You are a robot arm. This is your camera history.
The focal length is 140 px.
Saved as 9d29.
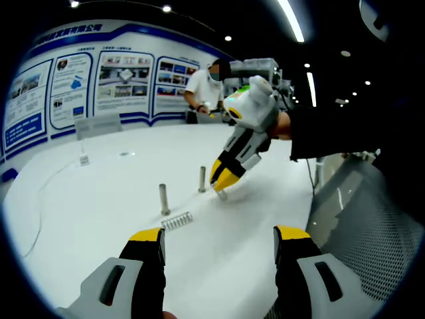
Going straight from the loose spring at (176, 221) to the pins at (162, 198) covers 46 mm.
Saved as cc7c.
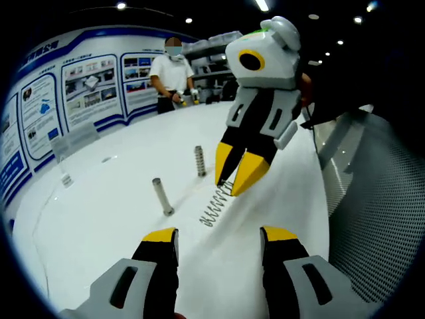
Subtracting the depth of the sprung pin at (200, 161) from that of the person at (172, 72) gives 1009 mm.
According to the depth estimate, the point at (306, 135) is 451 mm from the camera.
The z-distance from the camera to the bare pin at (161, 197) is 169 mm.
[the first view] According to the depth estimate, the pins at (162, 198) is 214 mm from the camera.
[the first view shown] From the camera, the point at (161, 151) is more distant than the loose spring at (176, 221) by 321 mm.
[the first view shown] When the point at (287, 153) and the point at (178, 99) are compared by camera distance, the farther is the point at (178, 99).
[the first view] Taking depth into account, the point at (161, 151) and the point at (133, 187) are 273 mm apart.
